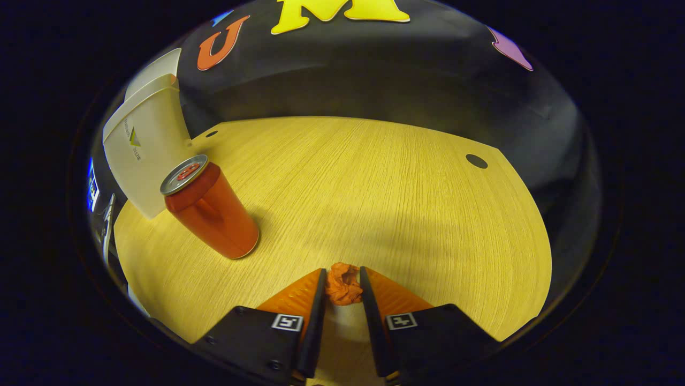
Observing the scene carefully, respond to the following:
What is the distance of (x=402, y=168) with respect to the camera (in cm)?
25.9

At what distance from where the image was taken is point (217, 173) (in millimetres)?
111

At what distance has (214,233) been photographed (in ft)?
0.384

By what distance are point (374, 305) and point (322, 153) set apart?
0.275 m

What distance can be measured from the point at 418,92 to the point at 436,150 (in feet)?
0.581

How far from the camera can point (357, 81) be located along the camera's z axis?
32.7 cm

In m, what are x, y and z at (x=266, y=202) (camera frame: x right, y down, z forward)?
(-0.103, 0.007, 0.214)

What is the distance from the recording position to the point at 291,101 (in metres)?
0.422

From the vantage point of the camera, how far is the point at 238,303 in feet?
0.378

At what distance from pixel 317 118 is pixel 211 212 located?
1.434 feet

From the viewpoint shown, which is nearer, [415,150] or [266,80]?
[415,150]

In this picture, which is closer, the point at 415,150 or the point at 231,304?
the point at 231,304

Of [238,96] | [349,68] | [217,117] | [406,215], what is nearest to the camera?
[406,215]

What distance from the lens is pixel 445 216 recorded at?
0.188m

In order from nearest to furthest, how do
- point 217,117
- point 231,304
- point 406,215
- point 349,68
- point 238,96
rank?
point 231,304 < point 406,215 < point 349,68 < point 238,96 < point 217,117

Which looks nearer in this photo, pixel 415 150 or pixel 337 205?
pixel 337 205

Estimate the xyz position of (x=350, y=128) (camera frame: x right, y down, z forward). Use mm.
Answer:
(19, -188, 377)

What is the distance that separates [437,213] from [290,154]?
0.883ft

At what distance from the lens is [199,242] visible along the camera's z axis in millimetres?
163

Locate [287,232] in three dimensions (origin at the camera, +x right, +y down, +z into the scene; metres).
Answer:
(-0.062, 0.044, 0.181)

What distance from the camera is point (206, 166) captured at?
0.337ft

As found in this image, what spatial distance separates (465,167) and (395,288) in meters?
0.293

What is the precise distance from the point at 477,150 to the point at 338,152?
1.159 feet
